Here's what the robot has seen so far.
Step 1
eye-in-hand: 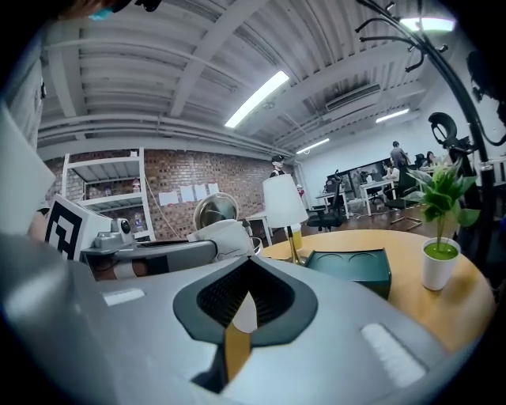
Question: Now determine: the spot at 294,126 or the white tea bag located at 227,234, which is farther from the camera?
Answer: The spot at 294,126.

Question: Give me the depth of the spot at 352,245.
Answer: 1.5 feet.

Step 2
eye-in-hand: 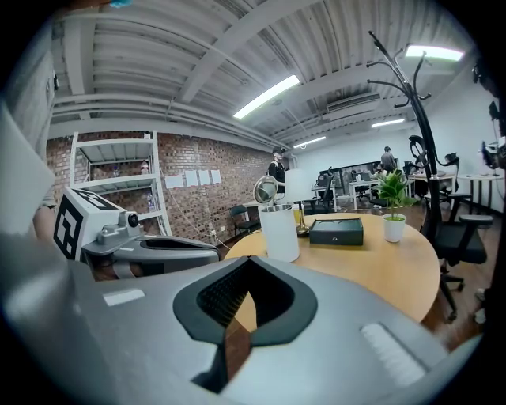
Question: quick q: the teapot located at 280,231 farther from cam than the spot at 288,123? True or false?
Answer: False.

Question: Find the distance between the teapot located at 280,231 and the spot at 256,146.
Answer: 12.2 feet.

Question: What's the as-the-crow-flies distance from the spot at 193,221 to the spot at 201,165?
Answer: 3.6 feet.

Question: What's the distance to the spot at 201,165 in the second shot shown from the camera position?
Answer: 7.5 feet.

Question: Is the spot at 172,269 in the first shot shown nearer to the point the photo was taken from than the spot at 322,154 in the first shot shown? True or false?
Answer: True.

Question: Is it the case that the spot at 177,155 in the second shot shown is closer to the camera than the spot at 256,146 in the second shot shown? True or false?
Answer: True.

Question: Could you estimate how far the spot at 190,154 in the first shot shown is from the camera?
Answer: 7.2 feet.

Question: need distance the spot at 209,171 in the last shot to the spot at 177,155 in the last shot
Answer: 2.4 feet.

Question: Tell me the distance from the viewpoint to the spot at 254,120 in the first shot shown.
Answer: 7.9 feet.

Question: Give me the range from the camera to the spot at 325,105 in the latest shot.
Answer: 8.0 feet.

